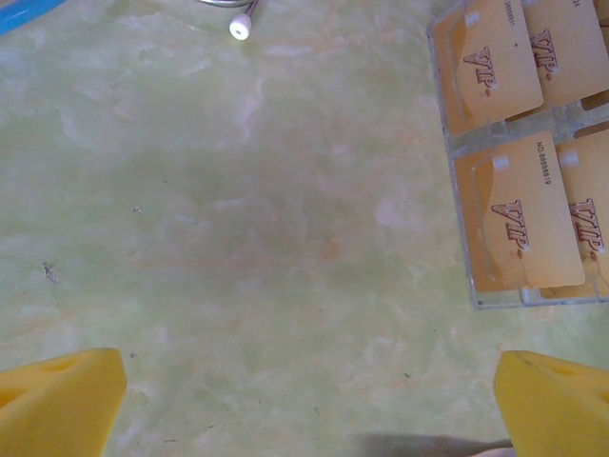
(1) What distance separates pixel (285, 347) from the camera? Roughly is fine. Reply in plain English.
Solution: In this image, the depth of pixel (285, 347) is roughly 7 inches.
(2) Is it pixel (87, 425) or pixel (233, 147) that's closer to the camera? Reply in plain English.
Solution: Out of pixel (87, 425) and pixel (233, 147), closest to the camera is pixel (87, 425).
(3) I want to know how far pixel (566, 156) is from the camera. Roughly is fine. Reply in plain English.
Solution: The camera is separated from pixel (566, 156) by 8 inches.
